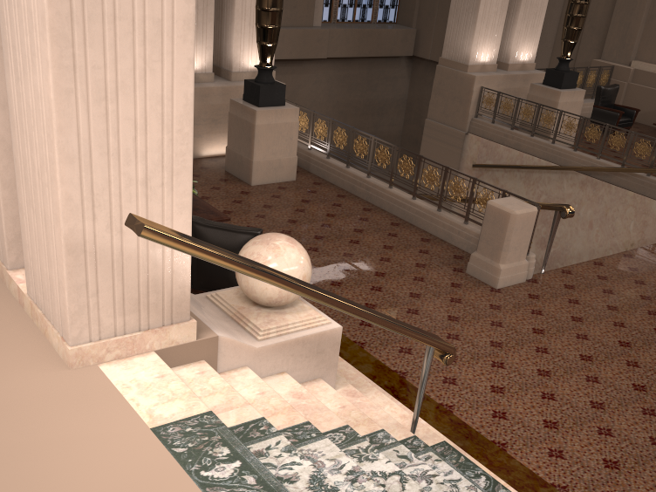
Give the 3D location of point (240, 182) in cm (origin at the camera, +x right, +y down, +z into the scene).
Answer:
(-116, -82, 1030)

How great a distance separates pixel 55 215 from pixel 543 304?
5332mm

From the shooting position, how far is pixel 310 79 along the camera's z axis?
2084 cm

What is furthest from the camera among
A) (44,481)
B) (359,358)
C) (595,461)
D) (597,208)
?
(597,208)

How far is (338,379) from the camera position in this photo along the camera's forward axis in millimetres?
5397

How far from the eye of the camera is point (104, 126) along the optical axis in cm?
365

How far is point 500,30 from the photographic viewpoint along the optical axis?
1428 cm

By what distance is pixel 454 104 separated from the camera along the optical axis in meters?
14.4

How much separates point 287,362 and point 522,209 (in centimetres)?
379

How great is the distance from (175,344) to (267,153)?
6.17 meters

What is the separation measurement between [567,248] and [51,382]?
10.5 meters

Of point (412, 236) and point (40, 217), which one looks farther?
point (412, 236)

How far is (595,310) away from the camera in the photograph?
25.2 feet

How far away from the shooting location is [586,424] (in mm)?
5751

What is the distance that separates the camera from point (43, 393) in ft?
12.2

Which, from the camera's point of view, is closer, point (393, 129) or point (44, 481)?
point (44, 481)

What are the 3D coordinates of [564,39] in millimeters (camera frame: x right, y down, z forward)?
(3891, -3344, 13445)

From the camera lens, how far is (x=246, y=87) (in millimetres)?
10245

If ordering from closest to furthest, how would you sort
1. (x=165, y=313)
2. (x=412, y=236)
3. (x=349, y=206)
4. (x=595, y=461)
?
1. (x=165, y=313)
2. (x=595, y=461)
3. (x=412, y=236)
4. (x=349, y=206)

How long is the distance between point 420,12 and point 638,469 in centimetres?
1817

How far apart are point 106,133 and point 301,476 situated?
6.08ft

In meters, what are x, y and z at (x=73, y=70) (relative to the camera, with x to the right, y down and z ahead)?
(-1.11, -0.76, 3.48)

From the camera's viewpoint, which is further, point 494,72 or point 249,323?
point 494,72
